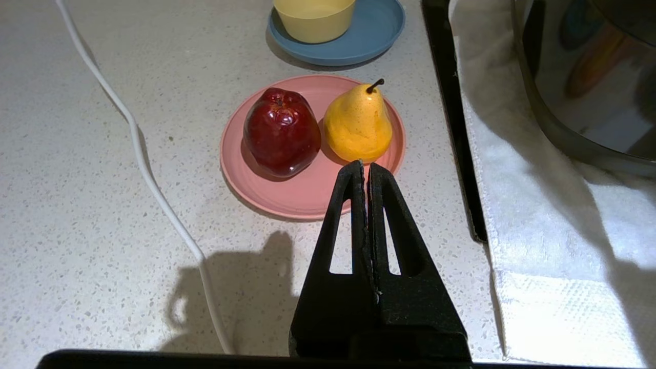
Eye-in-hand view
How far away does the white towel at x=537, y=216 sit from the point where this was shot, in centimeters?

31.4 cm.

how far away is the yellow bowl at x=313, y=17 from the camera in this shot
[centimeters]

43.0 cm.

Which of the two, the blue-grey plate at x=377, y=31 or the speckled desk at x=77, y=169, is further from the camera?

The blue-grey plate.

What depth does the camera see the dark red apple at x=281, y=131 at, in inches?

11.1 in.

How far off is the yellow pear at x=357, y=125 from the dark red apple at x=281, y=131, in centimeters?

7.0 cm.

